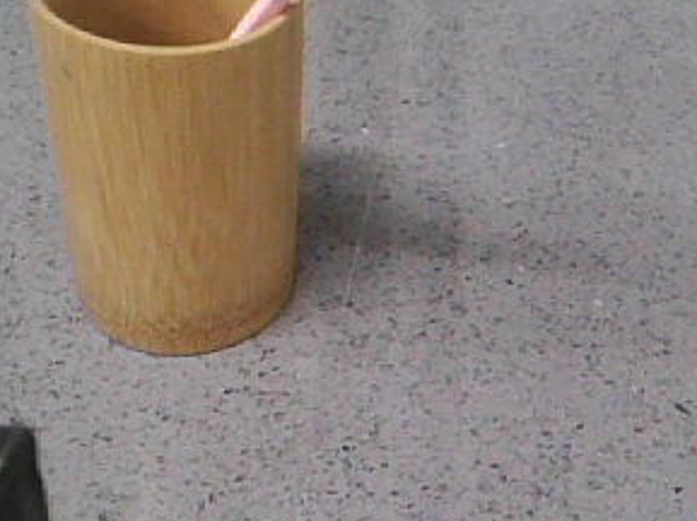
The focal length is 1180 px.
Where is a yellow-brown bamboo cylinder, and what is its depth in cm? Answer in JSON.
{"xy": [177, 121], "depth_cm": 33.5}
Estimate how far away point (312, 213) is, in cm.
46.5
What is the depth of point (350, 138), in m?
0.50
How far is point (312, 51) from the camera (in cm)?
54.7
